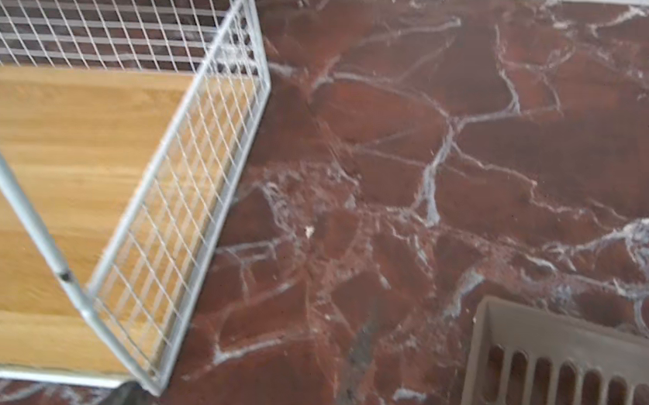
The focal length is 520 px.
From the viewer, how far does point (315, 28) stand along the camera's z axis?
41.7 centimetres

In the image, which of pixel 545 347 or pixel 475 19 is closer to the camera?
pixel 545 347

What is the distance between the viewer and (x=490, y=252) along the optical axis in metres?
0.290

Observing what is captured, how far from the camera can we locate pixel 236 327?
0.285 meters

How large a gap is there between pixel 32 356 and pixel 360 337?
0.151 m

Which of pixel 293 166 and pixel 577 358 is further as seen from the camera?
pixel 293 166

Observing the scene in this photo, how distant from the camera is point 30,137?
355mm

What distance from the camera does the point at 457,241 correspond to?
11.64 inches

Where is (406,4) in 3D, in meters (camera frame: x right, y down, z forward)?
(0.070, -0.159, 0.424)

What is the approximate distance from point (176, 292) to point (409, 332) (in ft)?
0.381

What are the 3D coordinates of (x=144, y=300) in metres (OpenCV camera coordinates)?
(-0.085, 0.041, 0.281)

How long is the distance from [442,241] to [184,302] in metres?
0.139

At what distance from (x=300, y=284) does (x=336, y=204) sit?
50 millimetres

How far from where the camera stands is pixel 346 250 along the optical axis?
30.0 centimetres

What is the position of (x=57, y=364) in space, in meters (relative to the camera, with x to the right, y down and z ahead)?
(-0.118, 0.065, 0.272)

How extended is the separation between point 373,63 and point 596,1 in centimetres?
20.6

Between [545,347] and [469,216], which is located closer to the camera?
[545,347]

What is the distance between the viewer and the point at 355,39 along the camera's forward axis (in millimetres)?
404

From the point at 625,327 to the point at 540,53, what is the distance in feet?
0.666

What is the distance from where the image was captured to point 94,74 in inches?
15.16

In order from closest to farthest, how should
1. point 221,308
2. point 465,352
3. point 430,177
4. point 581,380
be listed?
point 581,380, point 465,352, point 221,308, point 430,177

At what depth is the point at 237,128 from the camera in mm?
342

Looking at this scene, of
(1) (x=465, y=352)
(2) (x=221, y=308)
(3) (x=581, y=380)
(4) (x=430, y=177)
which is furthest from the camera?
(4) (x=430, y=177)
